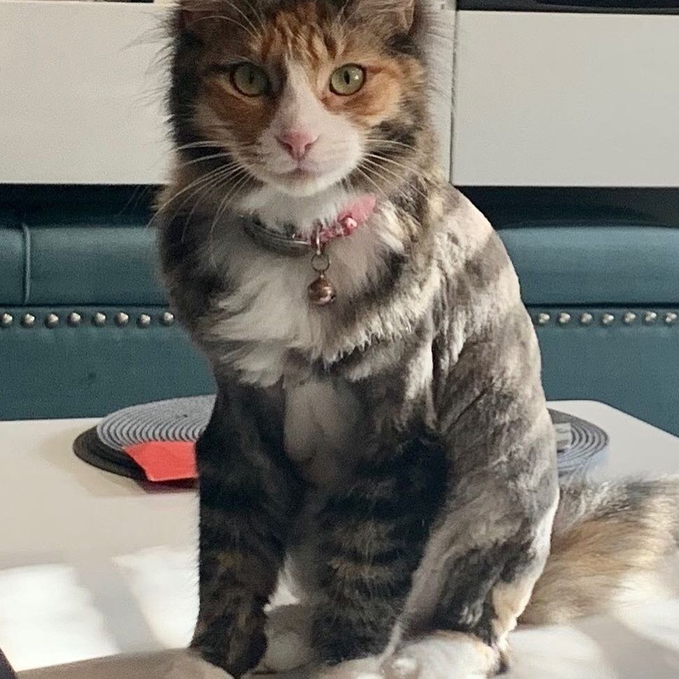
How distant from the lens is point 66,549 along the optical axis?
1.12 m

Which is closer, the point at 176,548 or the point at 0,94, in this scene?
the point at 176,548

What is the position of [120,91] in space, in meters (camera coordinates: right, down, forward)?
(-0.36, -0.41, 2.34)

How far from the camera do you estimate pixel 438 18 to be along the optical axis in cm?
84

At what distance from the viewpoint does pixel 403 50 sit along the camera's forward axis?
31.9 inches

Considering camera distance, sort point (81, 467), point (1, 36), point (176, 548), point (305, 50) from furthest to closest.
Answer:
point (1, 36) > point (81, 467) > point (176, 548) > point (305, 50)

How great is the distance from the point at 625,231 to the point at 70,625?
1563mm

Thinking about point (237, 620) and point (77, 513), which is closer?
point (237, 620)

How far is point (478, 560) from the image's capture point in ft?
2.82

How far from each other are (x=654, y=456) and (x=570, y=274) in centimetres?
96

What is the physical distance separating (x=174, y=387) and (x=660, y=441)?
994mm

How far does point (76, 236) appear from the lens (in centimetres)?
217

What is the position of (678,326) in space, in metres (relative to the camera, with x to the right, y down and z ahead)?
(0.57, -0.02, 2.35)

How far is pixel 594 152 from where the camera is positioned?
2520 millimetres

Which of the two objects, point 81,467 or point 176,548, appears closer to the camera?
point 176,548

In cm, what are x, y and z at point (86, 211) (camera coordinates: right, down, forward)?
(-42, -21, 234)

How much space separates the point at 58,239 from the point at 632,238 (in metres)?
0.93

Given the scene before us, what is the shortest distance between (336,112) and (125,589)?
419mm

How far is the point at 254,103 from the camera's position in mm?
782

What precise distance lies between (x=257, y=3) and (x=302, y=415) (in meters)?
0.24

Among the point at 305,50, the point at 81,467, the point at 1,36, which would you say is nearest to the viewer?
the point at 305,50

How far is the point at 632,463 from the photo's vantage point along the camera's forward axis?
1.33m

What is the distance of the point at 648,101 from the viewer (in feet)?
8.26
